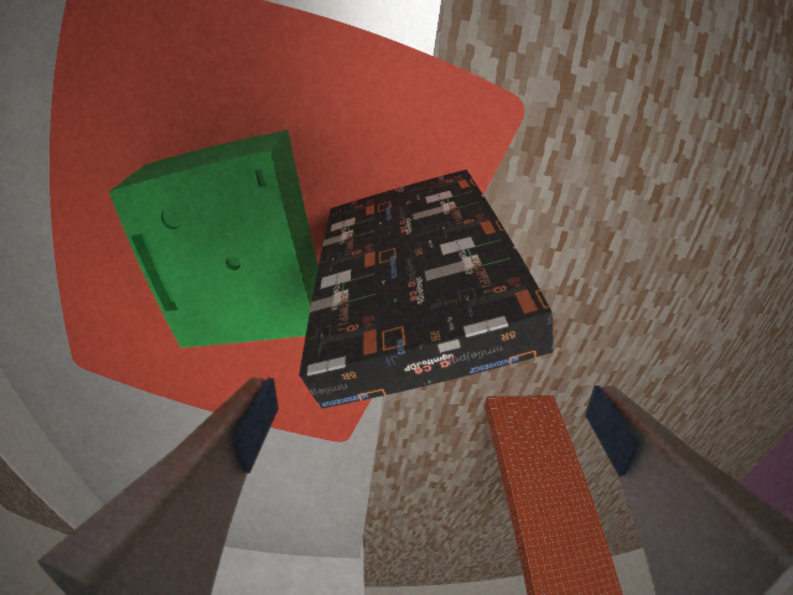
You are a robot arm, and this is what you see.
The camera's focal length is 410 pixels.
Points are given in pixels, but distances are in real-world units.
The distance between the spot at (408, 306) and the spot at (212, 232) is 0.176m.
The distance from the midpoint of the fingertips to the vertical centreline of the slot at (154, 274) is 0.224m.
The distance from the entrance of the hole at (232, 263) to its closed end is 0.007m.
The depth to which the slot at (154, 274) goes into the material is 0.015m.
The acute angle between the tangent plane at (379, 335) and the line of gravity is 0 degrees.
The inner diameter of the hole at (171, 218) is 0.019m.
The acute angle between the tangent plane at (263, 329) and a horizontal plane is 0 degrees.
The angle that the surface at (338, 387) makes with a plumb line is 90 degrees.
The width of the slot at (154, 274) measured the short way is 0.014m.
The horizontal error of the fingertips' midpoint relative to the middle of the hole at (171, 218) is 0.179m.
